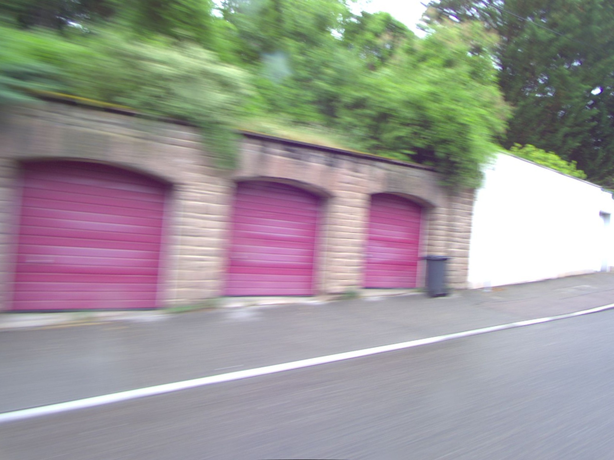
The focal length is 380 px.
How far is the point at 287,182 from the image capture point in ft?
25.3

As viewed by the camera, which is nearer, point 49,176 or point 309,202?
point 49,176

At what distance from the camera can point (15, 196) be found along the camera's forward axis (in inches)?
215

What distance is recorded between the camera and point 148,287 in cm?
642

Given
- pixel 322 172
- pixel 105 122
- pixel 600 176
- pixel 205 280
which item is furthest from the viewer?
pixel 600 176

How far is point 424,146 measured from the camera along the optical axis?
916cm

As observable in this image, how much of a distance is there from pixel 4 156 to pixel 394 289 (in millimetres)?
7522

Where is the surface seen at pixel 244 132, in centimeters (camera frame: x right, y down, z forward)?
(-113, -169, 686)

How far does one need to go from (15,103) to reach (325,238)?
5.45 meters

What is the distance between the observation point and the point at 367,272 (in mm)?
8889

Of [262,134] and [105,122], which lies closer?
[105,122]

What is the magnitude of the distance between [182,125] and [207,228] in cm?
167

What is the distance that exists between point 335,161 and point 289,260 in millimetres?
2165

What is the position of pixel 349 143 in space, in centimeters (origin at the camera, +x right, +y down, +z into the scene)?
(94, -184, 838)

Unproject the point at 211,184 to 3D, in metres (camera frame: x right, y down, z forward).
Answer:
(-1.63, -0.75, 6.47)

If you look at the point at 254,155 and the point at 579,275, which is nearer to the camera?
the point at 254,155

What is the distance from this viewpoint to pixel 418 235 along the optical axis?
32.2ft

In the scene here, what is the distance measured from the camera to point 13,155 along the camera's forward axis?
5454 mm

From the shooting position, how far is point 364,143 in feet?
29.2

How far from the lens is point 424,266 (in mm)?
8703

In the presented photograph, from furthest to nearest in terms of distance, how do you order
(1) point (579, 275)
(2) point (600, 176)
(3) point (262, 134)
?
(2) point (600, 176) > (1) point (579, 275) > (3) point (262, 134)

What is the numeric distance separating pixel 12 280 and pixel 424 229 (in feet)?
27.5

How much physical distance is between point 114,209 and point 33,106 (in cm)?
173
